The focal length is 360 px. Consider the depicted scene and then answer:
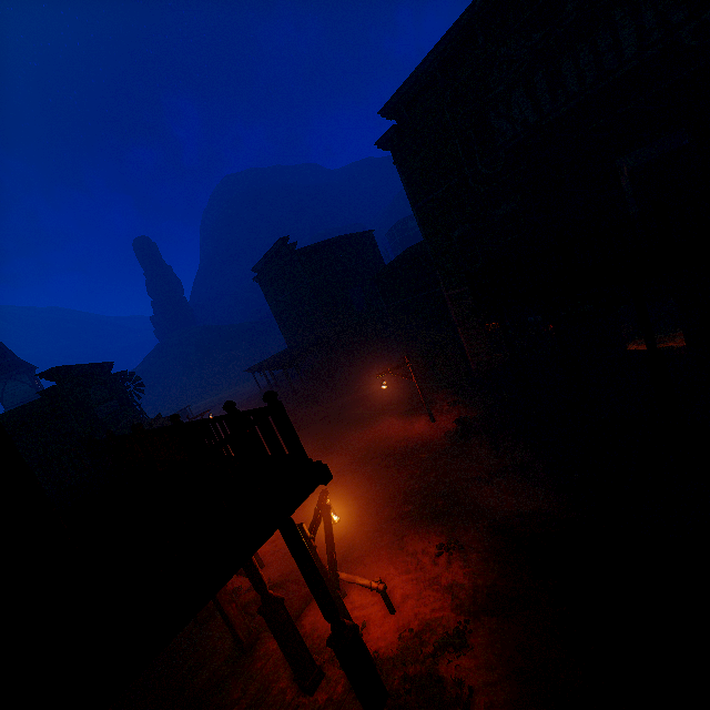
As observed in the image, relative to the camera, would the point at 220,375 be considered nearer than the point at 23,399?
No

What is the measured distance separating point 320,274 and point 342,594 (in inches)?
937

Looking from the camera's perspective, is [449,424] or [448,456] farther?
[449,424]

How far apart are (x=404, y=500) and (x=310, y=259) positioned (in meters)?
21.7

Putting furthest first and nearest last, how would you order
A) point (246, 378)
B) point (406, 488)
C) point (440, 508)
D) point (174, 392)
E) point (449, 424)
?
1. point (174, 392)
2. point (246, 378)
3. point (449, 424)
4. point (406, 488)
5. point (440, 508)

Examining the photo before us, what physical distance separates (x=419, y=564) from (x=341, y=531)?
3254 mm

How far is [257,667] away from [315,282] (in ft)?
81.7

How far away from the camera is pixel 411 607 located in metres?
7.74

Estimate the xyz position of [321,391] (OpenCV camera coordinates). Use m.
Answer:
(-2.65, 2.82, 27.78)

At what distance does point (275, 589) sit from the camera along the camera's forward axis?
31.3ft

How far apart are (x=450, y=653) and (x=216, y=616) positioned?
548cm

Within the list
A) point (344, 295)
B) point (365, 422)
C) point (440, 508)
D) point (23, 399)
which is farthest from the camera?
point (23, 399)

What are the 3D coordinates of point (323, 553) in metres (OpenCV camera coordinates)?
(-0.95, 5.94, 10.66)

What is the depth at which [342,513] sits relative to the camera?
40.1 ft

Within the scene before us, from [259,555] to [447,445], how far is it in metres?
7.57

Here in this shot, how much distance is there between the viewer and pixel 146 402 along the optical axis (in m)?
76.9

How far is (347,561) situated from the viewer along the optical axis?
9883 mm

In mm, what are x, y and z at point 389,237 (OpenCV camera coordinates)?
(6497, -21759, 66000)

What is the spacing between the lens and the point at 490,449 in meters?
12.2

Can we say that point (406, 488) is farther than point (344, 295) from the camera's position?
No

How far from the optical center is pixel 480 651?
249 inches

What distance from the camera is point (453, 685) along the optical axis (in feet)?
19.8

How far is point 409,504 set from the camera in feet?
36.7
